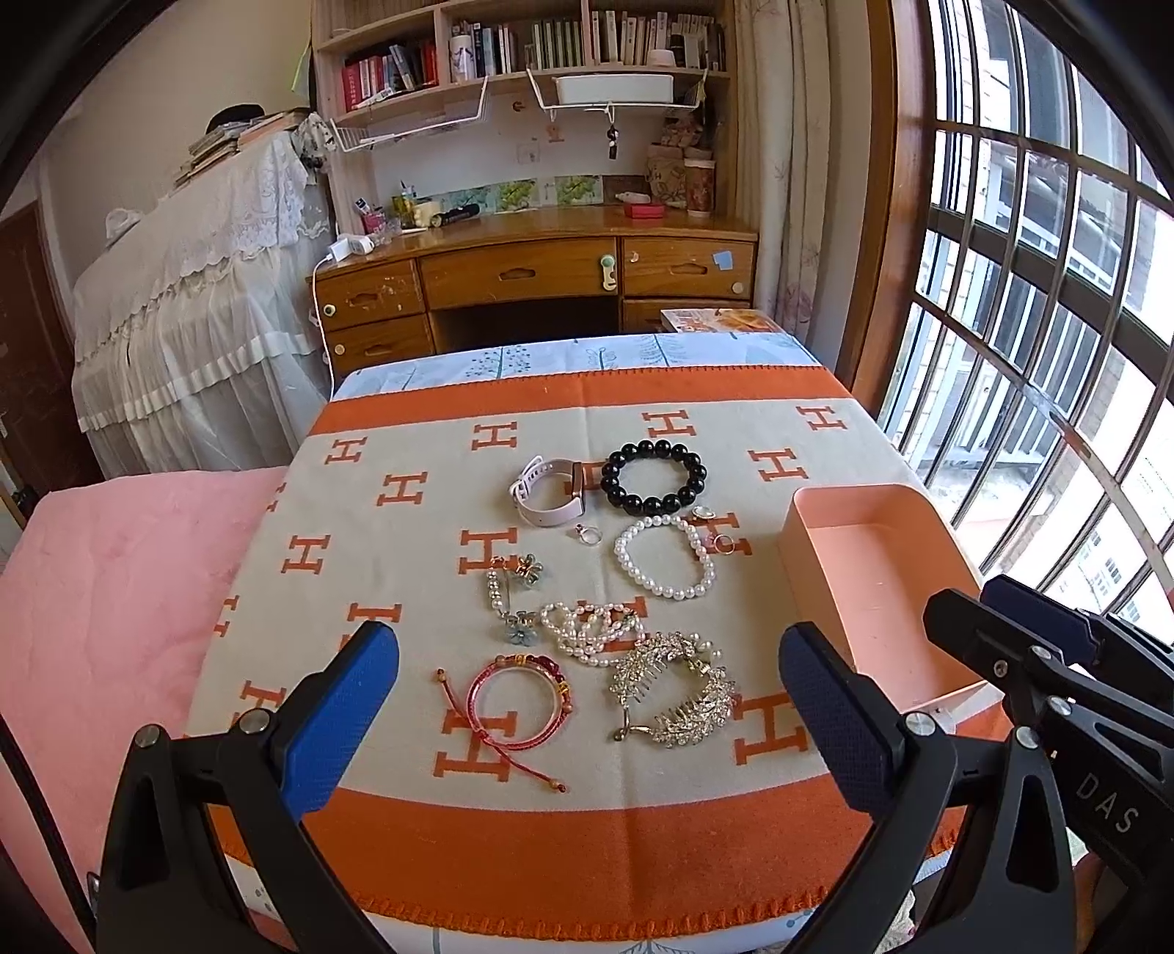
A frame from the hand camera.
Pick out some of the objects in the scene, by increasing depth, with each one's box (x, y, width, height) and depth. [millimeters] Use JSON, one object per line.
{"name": "red string bracelet", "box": [436, 654, 137, 139], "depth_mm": 265}
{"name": "white pearl bracelet", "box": [538, 602, 106, 65], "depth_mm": 282}
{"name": "pink plastic tray", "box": [780, 484, 201, 228], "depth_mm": 300}
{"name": "black bead bracelet", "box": [599, 440, 108, 77], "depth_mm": 351}
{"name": "book", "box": [660, 308, 121, 24], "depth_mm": 882}
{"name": "wooden desk", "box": [317, 206, 440, 168], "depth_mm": 1028}

